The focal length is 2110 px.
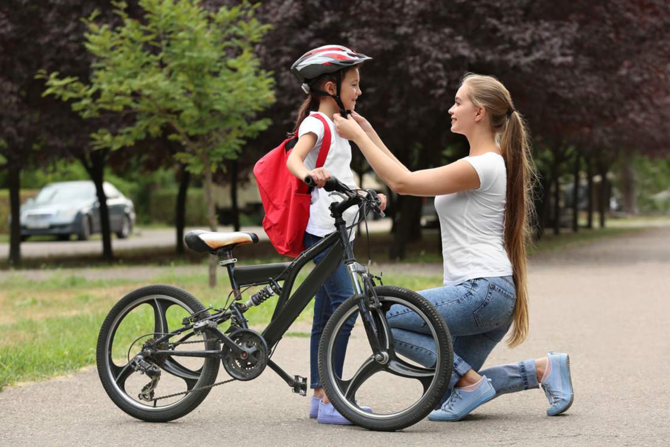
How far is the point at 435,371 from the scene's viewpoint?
9.31 m

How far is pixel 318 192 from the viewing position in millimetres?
10015

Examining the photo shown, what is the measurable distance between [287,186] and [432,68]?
74.3ft

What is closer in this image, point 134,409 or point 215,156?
point 134,409

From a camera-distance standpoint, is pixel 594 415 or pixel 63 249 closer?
pixel 594 415

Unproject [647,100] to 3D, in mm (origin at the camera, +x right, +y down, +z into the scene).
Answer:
(5864, -2304, 39702)

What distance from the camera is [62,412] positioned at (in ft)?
36.0

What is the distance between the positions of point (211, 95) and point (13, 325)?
651 centimetres

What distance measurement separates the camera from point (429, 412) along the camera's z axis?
9290 millimetres

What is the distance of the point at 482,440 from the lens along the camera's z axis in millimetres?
9290

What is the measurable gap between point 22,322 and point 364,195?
33.9 ft

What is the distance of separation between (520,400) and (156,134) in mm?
15330

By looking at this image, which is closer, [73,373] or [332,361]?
[332,361]

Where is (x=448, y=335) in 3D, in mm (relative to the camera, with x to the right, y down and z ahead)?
(497, 489, 9242)

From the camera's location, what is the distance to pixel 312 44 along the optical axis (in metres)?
34.8

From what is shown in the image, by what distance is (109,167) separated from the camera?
168 feet

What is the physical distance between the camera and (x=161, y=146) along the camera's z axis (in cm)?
4403

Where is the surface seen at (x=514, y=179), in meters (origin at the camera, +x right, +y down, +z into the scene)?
(0.86, -0.21, 10.12)

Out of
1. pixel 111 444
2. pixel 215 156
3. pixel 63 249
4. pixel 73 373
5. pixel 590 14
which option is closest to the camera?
pixel 111 444

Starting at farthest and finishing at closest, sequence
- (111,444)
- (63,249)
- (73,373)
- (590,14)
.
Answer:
(63,249) > (590,14) > (73,373) > (111,444)

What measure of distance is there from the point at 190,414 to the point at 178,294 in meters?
0.78

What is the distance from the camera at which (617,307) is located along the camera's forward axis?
71.8ft

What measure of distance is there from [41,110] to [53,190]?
73.8ft
